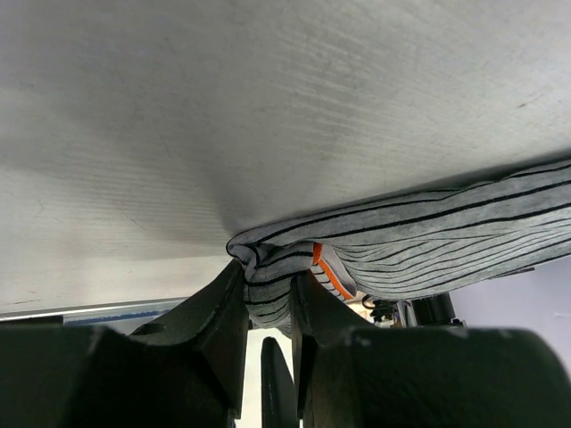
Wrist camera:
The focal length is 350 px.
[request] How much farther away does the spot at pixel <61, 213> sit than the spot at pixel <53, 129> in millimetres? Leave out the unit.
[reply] 29
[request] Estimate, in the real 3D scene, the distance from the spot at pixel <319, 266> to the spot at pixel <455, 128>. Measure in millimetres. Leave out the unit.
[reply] 81
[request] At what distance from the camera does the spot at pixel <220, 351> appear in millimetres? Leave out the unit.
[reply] 90
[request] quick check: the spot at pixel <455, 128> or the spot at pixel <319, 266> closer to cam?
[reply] spot at pixel <455, 128>
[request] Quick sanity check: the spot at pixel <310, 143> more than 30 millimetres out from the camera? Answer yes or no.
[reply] Yes
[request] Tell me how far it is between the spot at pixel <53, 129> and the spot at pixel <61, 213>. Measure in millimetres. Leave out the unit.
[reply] 36
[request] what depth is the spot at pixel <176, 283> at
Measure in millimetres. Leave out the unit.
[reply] 203
